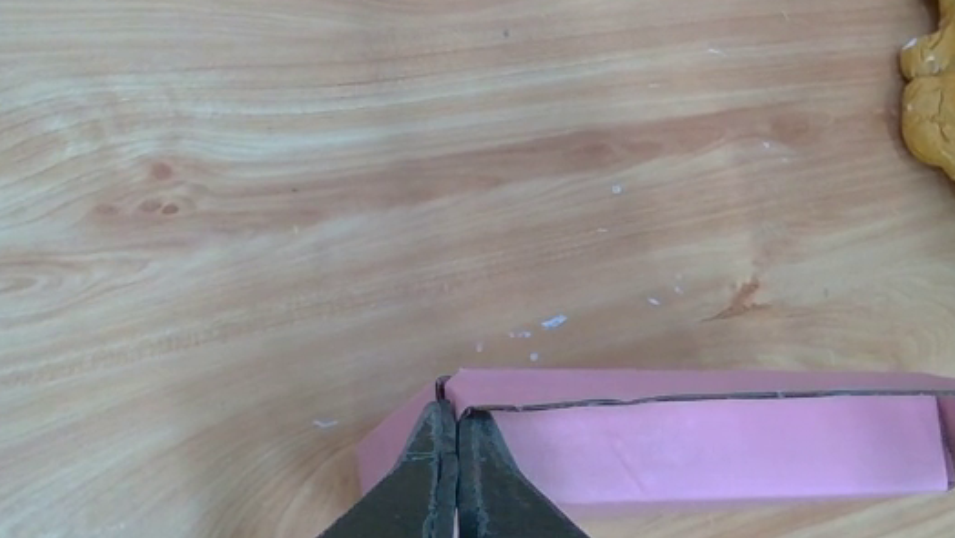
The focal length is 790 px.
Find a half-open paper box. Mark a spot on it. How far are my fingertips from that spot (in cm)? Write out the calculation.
Where the fingertips would meet: at (456, 422), depth: about 14.9 cm
Half-open paper box: at (629, 440), depth: about 15.6 cm
Forward = object depth - fingertip depth = 15.6 - 14.9 = 0.7 cm
Right of the fingertips: about 3.4 cm
Down from the fingertips: about 0.4 cm
Straight-line distance = sqrt(forward^2 + right^2 + down^2) = sqrt(0.7^2 + 3.4^2 + 0.4^2) = 3.5 cm
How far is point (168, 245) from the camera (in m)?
0.220
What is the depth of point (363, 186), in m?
0.241
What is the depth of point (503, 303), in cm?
24.8
